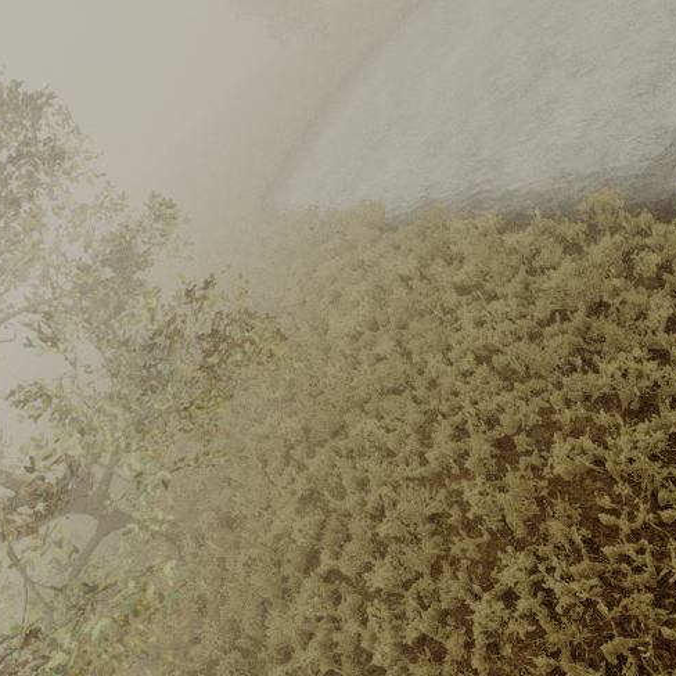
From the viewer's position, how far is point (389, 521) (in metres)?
7.15

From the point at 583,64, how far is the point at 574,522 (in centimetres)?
1085

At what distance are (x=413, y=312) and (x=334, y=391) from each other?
2335 millimetres

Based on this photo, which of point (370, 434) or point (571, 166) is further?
point (571, 166)

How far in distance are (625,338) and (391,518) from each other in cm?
407

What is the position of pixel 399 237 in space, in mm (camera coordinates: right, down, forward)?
(1450, -2462, 10975)

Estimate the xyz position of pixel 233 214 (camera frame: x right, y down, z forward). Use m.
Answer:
(-4.83, -5.67, 19.75)

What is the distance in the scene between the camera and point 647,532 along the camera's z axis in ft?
17.8

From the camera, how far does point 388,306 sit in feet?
33.9

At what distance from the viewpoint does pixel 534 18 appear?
1389 centimetres

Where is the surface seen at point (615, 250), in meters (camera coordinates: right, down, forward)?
(4.01, -1.29, 6.88)

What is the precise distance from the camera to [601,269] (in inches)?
272

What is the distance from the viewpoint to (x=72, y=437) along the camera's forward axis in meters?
5.32

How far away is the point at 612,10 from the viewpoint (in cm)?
1171

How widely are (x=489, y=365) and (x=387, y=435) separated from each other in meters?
2.13

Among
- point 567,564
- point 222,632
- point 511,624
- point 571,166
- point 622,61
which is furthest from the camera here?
point 622,61

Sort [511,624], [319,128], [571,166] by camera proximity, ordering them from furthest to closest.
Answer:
[319,128], [571,166], [511,624]

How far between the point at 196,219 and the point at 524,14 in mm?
17164

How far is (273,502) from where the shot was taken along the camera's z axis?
28.6 feet

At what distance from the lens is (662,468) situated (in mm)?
5666

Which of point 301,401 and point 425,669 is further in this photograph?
point 301,401
